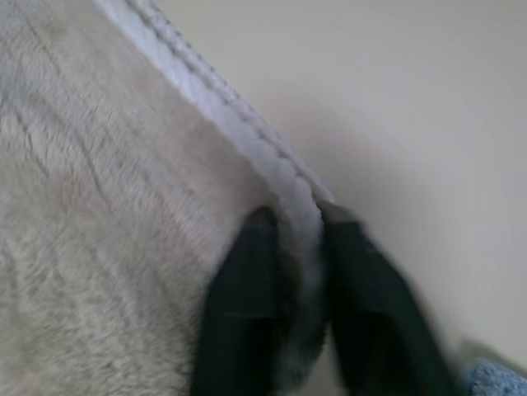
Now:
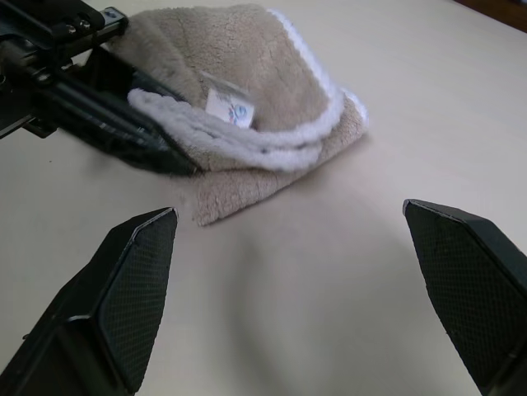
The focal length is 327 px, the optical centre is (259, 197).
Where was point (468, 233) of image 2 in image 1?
on the gripper
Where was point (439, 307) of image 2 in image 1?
on the gripper
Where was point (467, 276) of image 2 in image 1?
on the gripper
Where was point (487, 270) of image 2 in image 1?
on the gripper
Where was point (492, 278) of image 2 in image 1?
on the gripper
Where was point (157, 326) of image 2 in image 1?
on the gripper
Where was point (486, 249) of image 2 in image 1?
on the gripper
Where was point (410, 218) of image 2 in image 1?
on the gripper
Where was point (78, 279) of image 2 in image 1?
on the gripper
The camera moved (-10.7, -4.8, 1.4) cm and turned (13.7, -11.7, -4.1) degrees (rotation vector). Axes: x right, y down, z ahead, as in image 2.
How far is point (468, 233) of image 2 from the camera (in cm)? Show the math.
In image 1: it moves with the camera, so can't triangulate
Estimated depth ≈ 7.2 cm
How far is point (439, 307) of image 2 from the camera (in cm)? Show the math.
In image 1: it moves with the camera, so can't triangulate
Estimated depth ≈ 8.2 cm
